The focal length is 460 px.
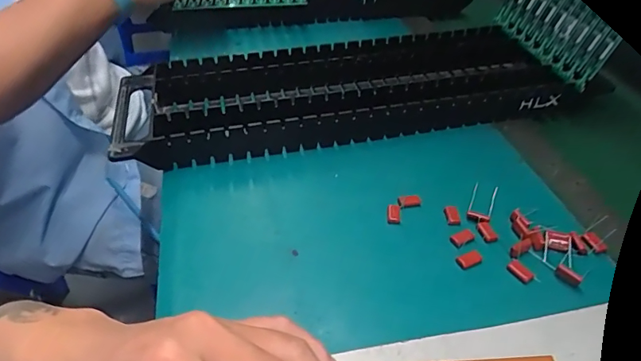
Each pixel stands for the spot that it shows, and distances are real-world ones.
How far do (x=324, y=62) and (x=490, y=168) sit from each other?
0.644ft

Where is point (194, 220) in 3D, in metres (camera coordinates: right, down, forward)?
(-0.096, 0.031, 0.354)

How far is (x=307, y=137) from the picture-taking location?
1.339ft

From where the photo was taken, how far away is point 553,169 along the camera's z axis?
1.300 feet

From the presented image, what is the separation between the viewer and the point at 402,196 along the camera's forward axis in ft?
1.173

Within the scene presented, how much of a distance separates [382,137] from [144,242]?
1.276 ft

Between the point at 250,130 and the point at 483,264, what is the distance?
207 millimetres

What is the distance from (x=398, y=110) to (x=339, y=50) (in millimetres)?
115

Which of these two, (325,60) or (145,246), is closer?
(325,60)

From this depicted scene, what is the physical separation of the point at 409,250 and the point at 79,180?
0.498 metres

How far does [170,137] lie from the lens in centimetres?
37.2

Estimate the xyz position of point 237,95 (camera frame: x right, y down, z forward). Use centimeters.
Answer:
(-8.3, -8.5, 46.3)

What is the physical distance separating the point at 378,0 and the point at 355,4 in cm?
3.9

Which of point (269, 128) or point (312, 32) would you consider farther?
point (312, 32)

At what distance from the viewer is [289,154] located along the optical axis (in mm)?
410

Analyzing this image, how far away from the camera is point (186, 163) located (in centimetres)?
39.1

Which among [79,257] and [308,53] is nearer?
[308,53]

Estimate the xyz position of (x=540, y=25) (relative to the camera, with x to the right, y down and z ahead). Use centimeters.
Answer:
(23.5, -16.5, 49.5)

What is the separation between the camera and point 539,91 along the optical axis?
435mm

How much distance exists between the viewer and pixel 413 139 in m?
0.426

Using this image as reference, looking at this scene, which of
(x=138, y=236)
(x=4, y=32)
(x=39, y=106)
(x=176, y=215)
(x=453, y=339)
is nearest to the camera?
(x=453, y=339)

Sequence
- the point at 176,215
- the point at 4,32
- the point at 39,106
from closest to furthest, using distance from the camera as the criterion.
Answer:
the point at 176,215 < the point at 4,32 < the point at 39,106

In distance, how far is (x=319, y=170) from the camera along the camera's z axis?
1.292ft
